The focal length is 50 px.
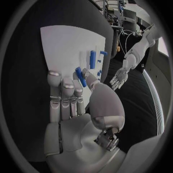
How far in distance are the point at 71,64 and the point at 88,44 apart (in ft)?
0.325

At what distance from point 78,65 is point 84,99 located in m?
0.179

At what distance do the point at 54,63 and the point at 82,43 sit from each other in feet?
0.362

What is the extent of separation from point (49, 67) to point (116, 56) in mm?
3217

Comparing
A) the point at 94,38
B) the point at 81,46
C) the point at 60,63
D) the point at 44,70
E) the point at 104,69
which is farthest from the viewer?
the point at 104,69

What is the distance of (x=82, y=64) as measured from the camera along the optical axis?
0.186 meters

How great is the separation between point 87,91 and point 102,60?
239 millimetres

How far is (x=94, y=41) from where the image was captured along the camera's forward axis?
194 millimetres

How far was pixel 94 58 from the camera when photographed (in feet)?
0.603

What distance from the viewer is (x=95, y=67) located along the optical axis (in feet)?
0.939

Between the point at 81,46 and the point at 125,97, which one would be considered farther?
the point at 125,97

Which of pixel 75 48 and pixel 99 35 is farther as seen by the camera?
pixel 99 35

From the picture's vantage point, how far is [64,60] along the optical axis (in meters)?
0.121

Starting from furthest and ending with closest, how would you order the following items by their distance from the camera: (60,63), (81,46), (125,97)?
(125,97), (81,46), (60,63)

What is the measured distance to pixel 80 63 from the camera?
0.576ft

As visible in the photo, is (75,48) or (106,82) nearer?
(75,48)

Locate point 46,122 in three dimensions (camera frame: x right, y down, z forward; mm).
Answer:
(-147, 111, 130)

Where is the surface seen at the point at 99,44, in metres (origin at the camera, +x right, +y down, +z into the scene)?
(0.088, -0.198, 0.239)

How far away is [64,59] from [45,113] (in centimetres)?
15.2

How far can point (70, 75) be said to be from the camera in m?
0.157

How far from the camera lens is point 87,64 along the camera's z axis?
8.20 inches

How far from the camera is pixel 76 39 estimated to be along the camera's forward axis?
4.78 inches

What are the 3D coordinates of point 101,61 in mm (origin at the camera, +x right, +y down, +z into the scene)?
(127, -154, 338)
